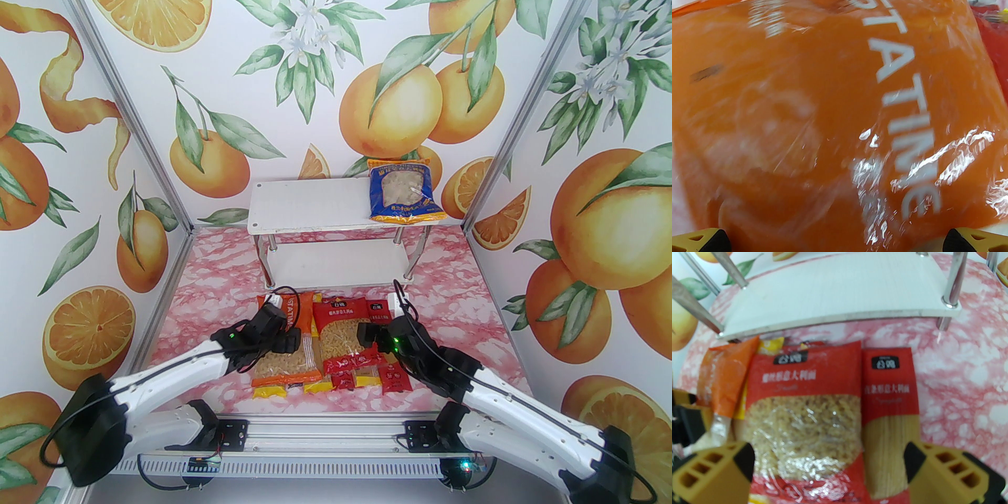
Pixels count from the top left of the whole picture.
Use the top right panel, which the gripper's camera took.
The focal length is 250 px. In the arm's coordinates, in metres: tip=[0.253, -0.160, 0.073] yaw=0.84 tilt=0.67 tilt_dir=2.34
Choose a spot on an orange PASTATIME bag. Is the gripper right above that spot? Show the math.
Orange PASTATIME bag: at (813, 99)
Spot straight below the gripper: (822, 239)
Error right in the image ≈ -0.004 m
Error up in the image ≈ 0.053 m
Image right, in the arm's axes = (cos(yaw), sin(yaw)) = (cos(0.84), sin(0.84)) = (0.667, 0.745)
Image up, in the arm's axes = (-sin(yaw), cos(yaw)) = (-0.745, 0.667)
Move = error right · image right + error up · image up = -0.004 · (0.667, 0.745) + 0.053 · (-0.745, 0.667) = (-0.042, 0.032) m
New position = tip + move = (0.253, -0.160) + (-0.042, 0.032) = (0.211, -0.128) m
Distance to move = √((-0.042)² + 0.032²) = 0.053 m
Lined up (within 0.02 m)? 0.053 ≥ 0.02, so no
